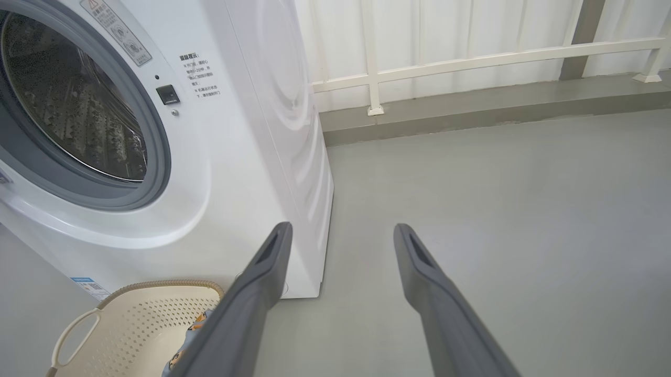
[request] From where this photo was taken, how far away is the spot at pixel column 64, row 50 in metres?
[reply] 0.533 m.
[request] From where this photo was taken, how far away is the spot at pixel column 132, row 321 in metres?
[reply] 0.540 m.
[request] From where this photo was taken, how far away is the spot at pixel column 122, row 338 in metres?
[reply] 0.521 m.
